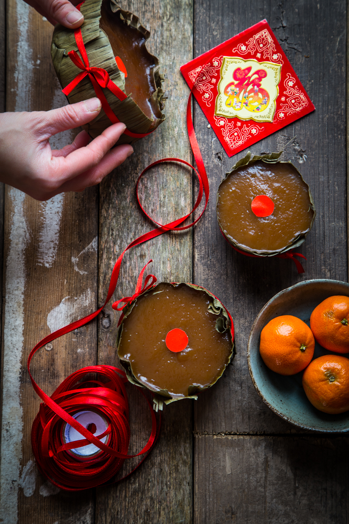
<question>Give the depth of the coiled red ribbon spool relative to the camera.</question>
<answer>31.4 centimeters</answer>
<question>Straight-line distance, the coiled red ribbon spool at x=95, y=399 to the red envelope at x=246, y=88?</question>
<answer>31.4 centimeters</answer>
<question>distance camera the red envelope</question>
<answer>35.7 centimeters</answer>
<question>What's the depth of point x=29, y=415 in this frame?</question>
<answer>34.3 centimeters</answer>
